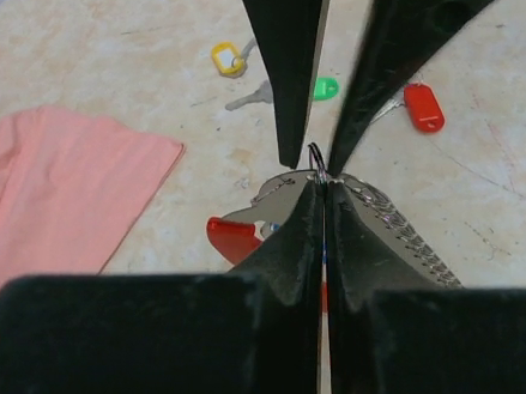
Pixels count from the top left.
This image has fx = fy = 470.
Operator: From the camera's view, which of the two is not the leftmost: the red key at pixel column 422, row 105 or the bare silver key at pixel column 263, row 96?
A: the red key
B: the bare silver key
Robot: A
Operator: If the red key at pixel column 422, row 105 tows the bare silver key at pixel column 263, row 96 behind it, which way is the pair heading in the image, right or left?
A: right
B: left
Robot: A
